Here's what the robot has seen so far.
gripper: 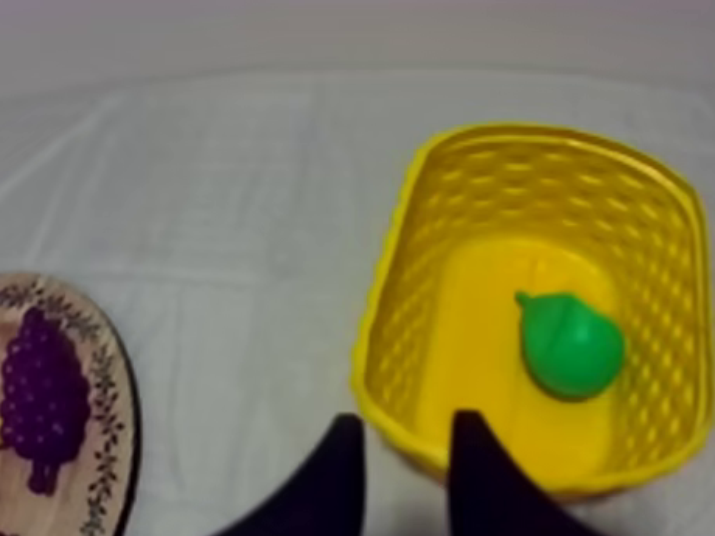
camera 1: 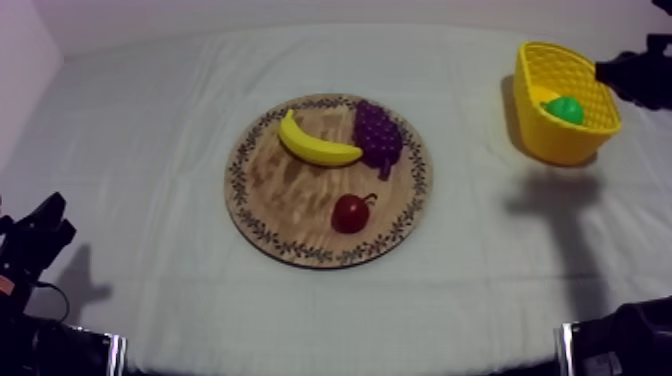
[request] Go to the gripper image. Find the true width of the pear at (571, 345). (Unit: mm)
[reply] Maybe 61 mm.
